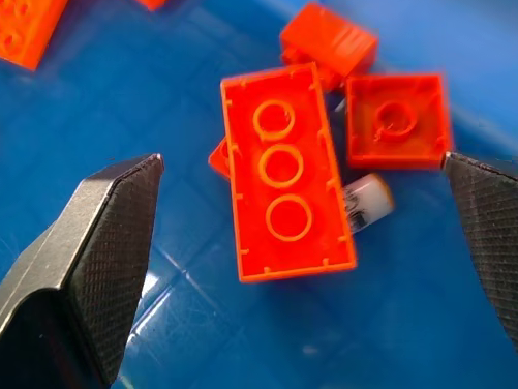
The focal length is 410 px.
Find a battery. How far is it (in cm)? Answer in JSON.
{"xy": [367, 201], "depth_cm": 13.3}
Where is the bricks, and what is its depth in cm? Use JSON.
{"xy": [284, 169], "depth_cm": 12.9}
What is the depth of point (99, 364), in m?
0.065
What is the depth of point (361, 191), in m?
0.133
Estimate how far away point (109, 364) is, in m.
0.066
